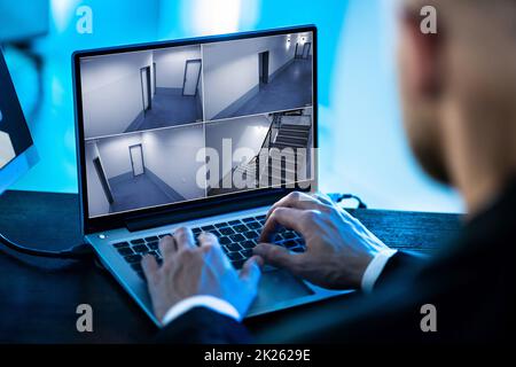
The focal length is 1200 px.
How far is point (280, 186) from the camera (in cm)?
168.5
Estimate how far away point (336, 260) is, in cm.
147.6
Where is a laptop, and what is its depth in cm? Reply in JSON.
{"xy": [196, 149], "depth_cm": 161.0}
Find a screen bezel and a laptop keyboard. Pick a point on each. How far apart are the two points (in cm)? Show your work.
Screen bezel: pixel (201, 202), depth ≈ 163.8 cm
Laptop keyboard: pixel (227, 239), depth ≈ 156.7 cm
Offset across the image ≈ 6.0 cm
Depth offset = 163.8 - 156.7 = 7.1 cm
Total distance = sqrt(offset across the image^2 + depth offset^2) = sqrt(6.0^2 + 7.1^2) = 9.3 cm
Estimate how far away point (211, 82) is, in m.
1.60
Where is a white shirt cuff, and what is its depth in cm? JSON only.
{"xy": [201, 303], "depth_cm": 132.9}
